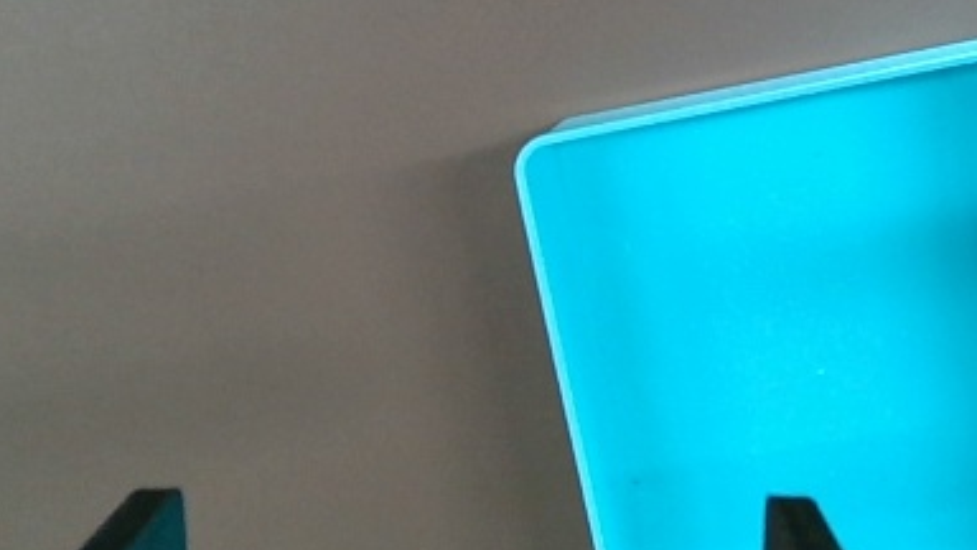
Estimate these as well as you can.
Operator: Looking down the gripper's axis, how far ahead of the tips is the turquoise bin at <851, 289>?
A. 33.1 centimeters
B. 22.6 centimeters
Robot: A.
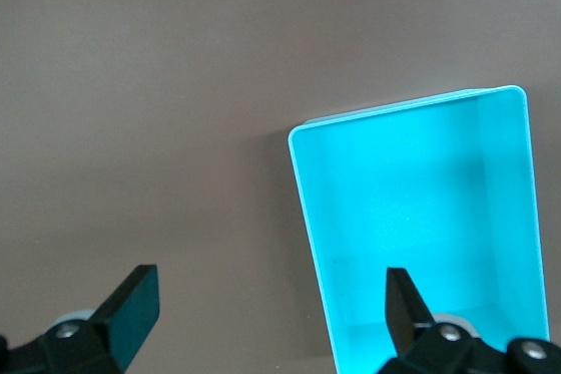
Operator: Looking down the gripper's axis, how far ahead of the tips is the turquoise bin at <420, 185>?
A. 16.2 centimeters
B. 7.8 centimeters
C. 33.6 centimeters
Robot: C.
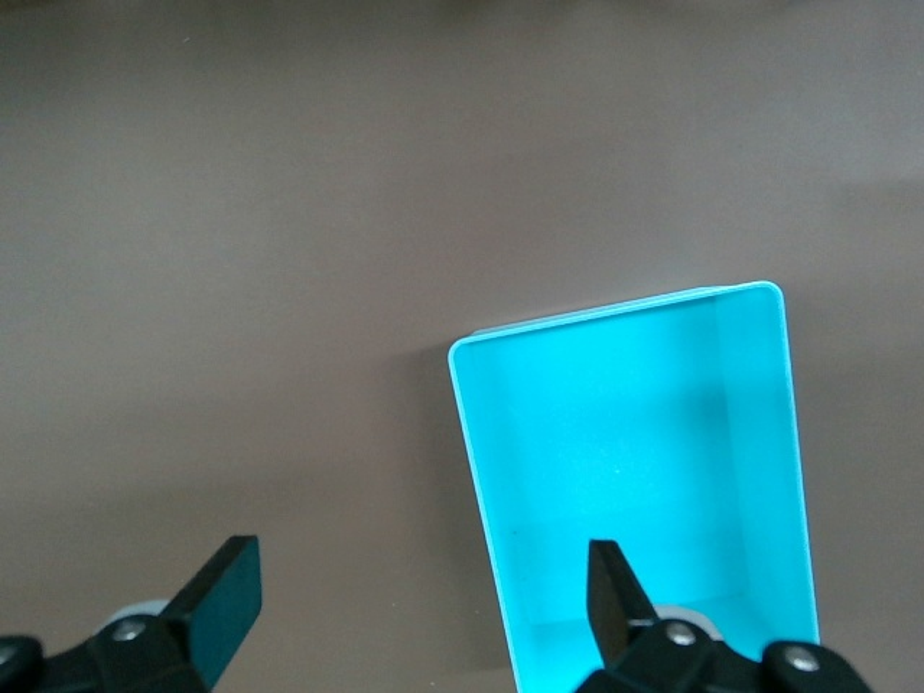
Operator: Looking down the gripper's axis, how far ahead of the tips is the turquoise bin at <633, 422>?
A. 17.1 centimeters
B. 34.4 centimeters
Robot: B.
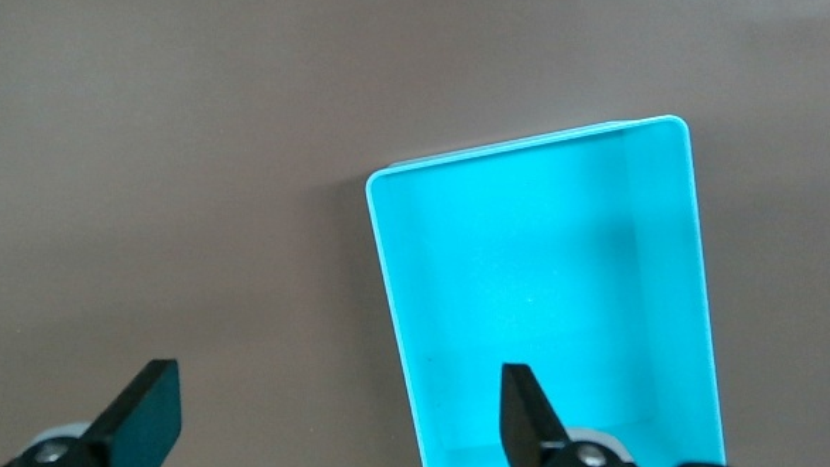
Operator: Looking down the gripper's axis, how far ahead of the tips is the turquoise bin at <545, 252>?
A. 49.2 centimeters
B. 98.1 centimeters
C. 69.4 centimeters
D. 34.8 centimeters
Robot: D.
